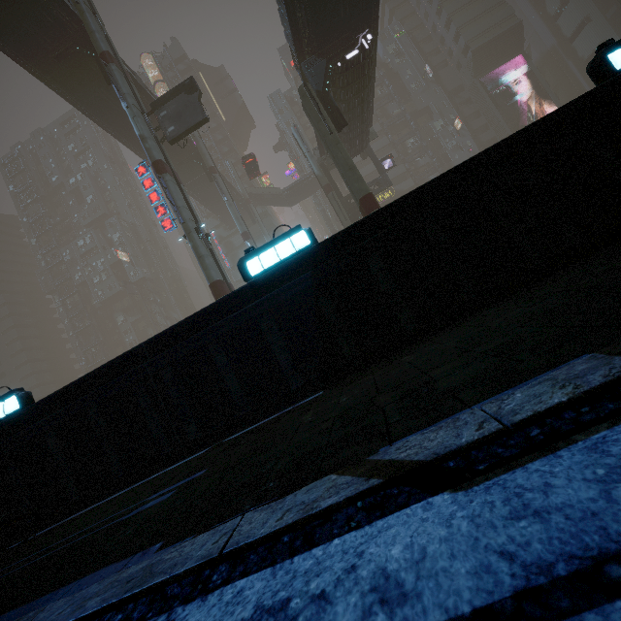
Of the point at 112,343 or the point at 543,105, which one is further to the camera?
the point at 112,343

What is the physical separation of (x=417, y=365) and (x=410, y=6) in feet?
281

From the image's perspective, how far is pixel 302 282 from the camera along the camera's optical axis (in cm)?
463

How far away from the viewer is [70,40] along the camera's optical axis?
2270cm

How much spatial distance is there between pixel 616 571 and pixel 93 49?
109 ft

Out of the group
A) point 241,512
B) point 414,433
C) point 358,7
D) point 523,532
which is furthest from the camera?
point 358,7

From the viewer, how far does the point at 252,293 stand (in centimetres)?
491

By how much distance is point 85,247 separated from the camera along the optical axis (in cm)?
6644

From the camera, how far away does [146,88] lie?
104 ft

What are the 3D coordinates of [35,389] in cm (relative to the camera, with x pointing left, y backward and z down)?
(6213, -7012, 1786)

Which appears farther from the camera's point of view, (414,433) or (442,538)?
(414,433)

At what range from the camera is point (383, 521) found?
1046 millimetres

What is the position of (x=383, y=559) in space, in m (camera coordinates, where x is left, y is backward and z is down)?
(-0.20, -0.84, 0.68)

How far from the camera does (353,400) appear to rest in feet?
9.55

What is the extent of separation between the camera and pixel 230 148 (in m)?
62.8

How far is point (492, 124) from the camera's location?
5681cm

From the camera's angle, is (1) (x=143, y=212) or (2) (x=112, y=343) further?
(1) (x=143, y=212)

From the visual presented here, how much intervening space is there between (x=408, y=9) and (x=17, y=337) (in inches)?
4313

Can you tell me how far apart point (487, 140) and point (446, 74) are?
599 inches

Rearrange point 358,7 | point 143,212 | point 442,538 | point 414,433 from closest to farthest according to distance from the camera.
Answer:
point 442,538 → point 414,433 → point 358,7 → point 143,212

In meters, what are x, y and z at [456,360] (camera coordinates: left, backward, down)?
(-1.15, -2.45, 0.39)

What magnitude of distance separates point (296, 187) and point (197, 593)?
56.7 metres

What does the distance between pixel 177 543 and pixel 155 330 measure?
69321mm
